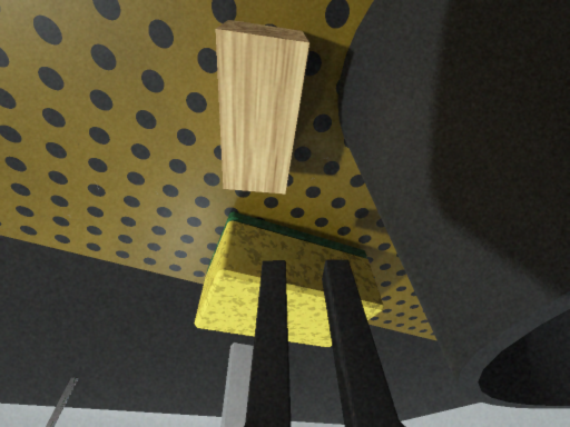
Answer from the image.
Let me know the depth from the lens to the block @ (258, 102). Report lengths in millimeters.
76 millimeters
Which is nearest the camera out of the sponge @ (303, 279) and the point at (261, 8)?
The point at (261, 8)
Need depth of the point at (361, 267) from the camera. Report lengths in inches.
5.8 inches
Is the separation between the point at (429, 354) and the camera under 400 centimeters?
Yes
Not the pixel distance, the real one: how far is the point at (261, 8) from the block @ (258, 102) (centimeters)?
3.2 centimeters
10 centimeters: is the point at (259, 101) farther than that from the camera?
No
